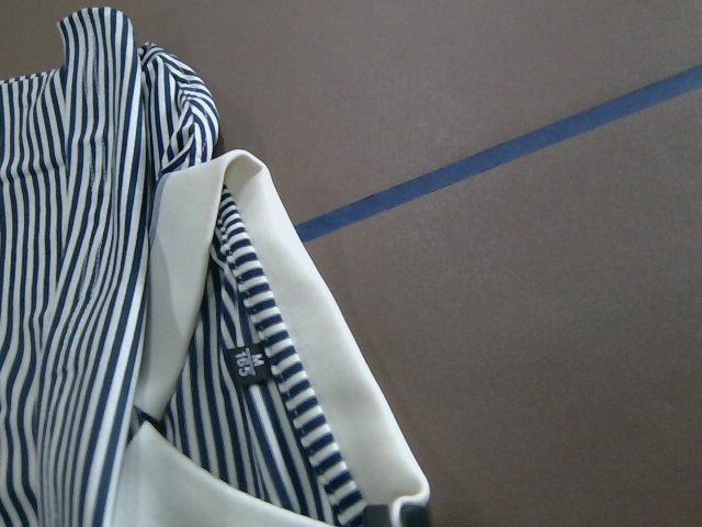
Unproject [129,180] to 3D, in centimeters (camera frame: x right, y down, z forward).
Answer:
(-10.0, -3.7, 22.9)

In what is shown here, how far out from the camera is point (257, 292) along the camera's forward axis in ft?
0.610

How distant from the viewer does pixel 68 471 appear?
0.556ft

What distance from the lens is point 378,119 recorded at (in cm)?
23.7

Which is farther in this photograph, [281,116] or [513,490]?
[281,116]

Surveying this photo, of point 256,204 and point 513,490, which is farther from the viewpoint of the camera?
point 256,204

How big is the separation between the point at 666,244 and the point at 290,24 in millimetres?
219

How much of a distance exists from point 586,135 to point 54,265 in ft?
0.777

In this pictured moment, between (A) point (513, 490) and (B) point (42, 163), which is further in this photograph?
(B) point (42, 163)

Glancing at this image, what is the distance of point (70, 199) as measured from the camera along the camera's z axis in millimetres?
240

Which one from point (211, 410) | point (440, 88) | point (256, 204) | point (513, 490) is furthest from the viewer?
point (440, 88)

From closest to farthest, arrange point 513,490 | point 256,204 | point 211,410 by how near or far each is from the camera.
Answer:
1. point 513,490
2. point 211,410
3. point 256,204

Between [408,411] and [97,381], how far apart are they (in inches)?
4.35

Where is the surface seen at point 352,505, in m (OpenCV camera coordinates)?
(0.000, 0.075, 0.157)

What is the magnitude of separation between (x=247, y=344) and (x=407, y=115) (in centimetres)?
12.7

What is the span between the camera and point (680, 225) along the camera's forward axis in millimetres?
185

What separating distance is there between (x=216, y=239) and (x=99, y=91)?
0.129 m

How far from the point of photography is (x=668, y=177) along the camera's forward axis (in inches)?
7.65

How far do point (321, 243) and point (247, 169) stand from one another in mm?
43

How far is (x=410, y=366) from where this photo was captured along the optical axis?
0.181m

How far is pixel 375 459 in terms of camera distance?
0.161 metres

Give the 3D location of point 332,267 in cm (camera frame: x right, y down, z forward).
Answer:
(-0.8, 0.2, 20.6)

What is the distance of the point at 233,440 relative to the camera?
0.571ft
